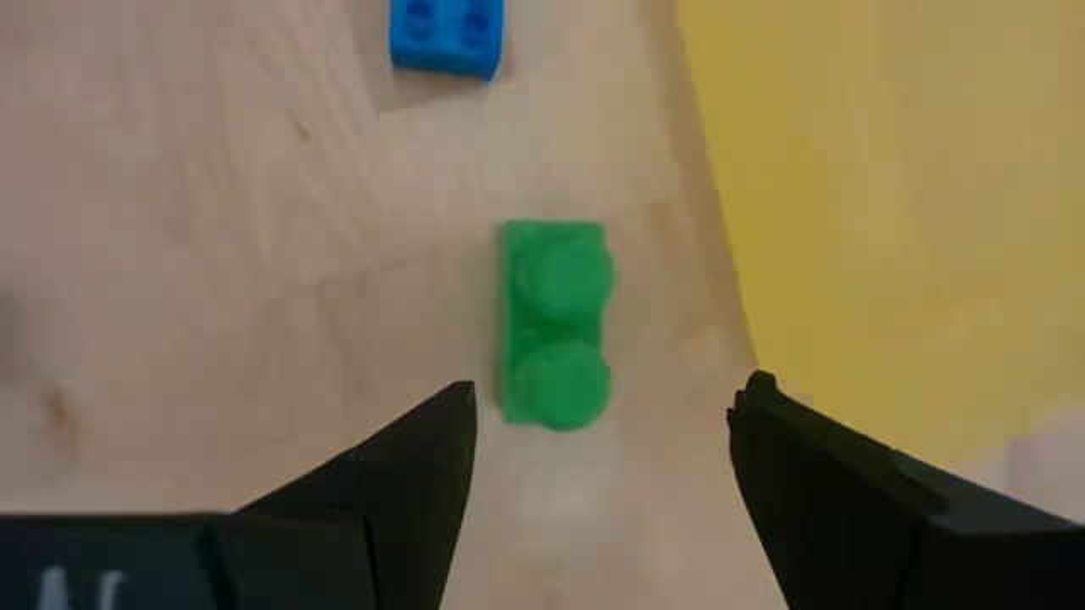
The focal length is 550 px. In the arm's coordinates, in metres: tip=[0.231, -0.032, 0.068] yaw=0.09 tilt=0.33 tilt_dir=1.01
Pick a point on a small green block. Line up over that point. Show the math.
Small green block: pixel (553, 322)
Spot straight below the gripper: (553, 361)
Offset right in the picture ≈ 0.003 m
Offset up in the picture ≈ 0.009 m
Picture right, in the arm's axes = (cos(yaw), sin(yaw)) = (cos(0.09), sin(0.09)) = (0.996, 0.090)
Picture up, in the arm's axes = (-sin(yaw), cos(yaw)) = (-0.090, 0.996)
Move = offset right · picture right + offset up · picture up = 0.003 · (0.996, 0.090) + 0.009 · (-0.090, 0.996) = (0.002, 0.009) m
Goal = tip + move = (0.231, -0.032) + (0.002, 0.009) = (0.233, -0.023) m
Distance to move = √(0.002² + 0.009²) = 0.009 m
Lined up to begin with (within 0.02 m)? 0.009 < 0.02, so yes
